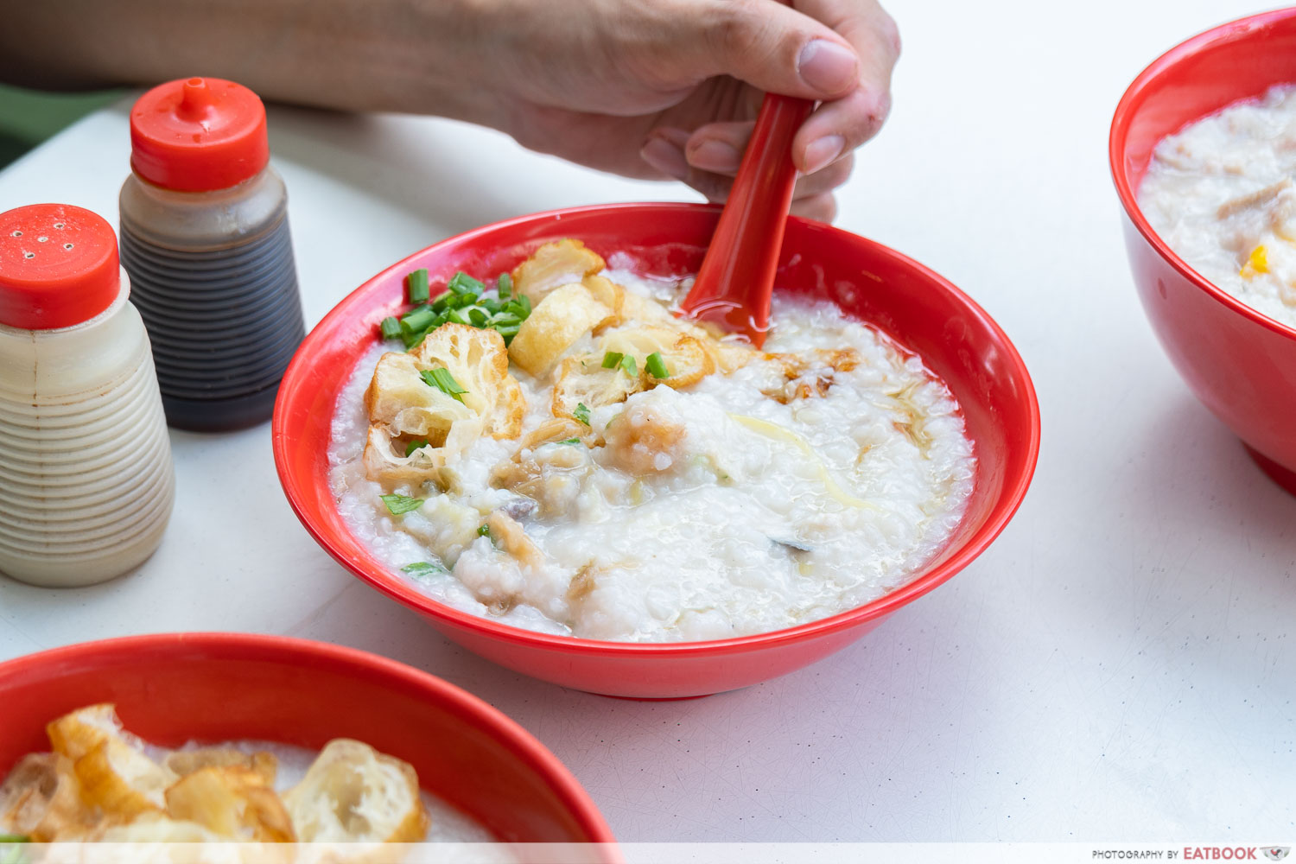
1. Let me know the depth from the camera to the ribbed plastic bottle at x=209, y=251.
447mm
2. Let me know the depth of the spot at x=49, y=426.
406mm
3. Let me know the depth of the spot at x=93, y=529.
424mm
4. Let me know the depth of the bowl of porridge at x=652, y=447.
427mm
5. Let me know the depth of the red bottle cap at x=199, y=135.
435mm
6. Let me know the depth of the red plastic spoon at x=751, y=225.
498mm
